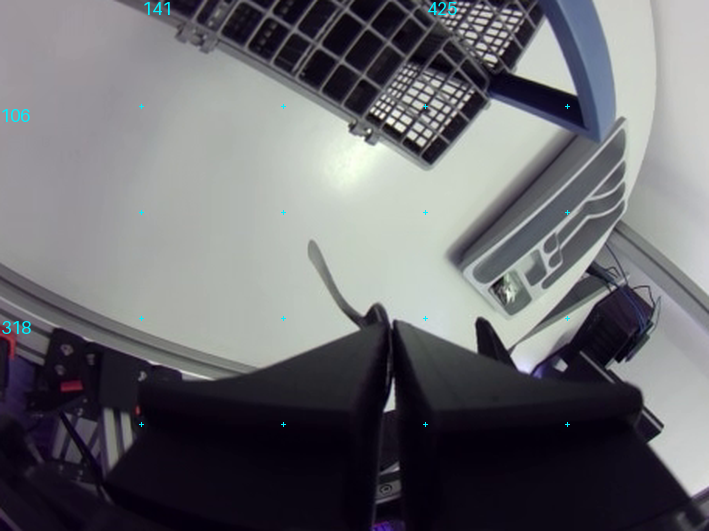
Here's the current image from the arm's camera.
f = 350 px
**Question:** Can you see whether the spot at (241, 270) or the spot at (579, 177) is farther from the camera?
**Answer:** spot at (579, 177)

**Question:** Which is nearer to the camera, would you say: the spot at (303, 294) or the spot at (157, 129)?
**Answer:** spot at (157, 129)

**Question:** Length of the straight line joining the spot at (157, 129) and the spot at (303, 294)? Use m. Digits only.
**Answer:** 0.247

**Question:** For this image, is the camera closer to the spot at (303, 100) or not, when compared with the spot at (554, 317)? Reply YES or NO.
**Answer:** YES

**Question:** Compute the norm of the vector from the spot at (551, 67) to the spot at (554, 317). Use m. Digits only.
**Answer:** 0.856

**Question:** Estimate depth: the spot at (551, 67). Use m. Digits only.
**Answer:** 0.337

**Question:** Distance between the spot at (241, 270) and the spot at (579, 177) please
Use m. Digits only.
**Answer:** 0.519

